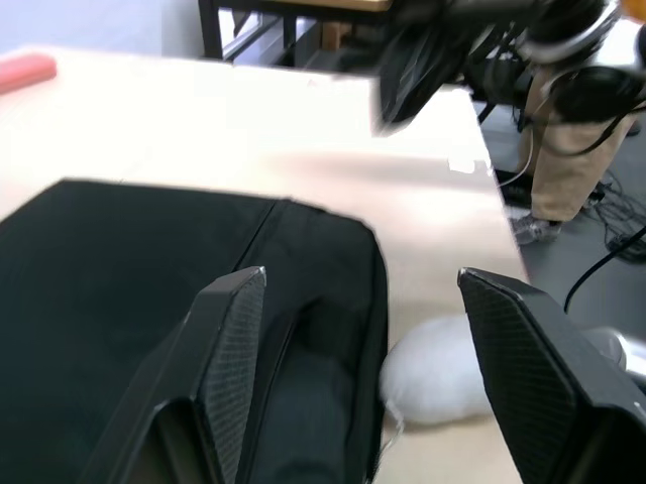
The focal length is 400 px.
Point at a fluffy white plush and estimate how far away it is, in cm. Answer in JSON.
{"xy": [431, 378], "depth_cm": 21.8}
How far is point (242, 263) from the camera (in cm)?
27.1
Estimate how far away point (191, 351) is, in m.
0.06
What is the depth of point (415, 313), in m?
0.26
